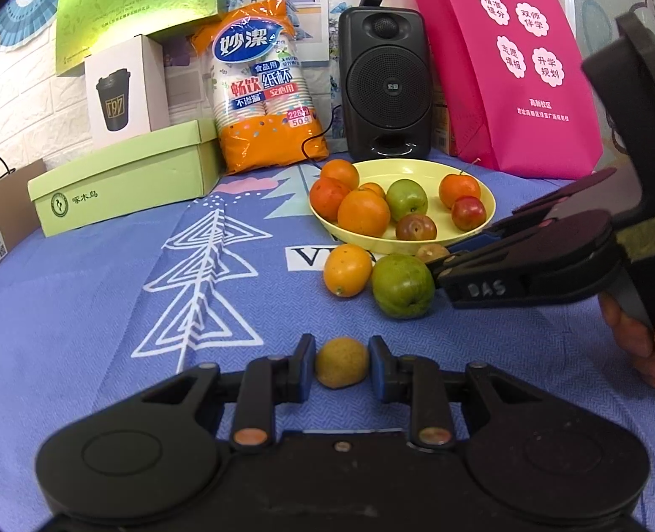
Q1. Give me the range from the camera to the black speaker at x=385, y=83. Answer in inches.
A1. Roughly 14.7 inches.

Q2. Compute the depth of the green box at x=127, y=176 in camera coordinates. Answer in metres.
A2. Roughly 0.336 metres.

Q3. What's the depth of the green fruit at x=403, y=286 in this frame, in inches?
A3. Roughly 6.9 inches.

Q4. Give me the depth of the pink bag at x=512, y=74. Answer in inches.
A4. Roughly 13.7 inches.

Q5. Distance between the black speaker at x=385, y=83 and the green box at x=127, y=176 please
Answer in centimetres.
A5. Roughly 36.4 centimetres.

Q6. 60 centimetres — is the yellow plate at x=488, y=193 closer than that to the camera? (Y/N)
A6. Y.

